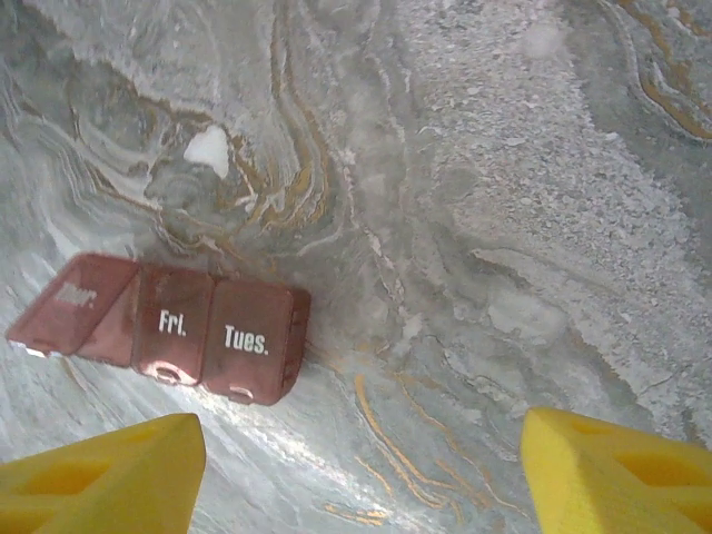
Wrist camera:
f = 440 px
<question>The container strip at (167,326), left or right of the fingertips, and how much? Reply in plain English.</question>
<answer>The arm's lateral step to align the jaws with the container strip at (167,326) is 2.6 in left.</answer>
<question>How far does the hand need to go straight ahead to be even with the container strip at (167,326)? Reply in plain English.</question>
<answer>The along-axis distance from the fingertips to the container strip at (167,326) works out to 2.3 in.</answer>
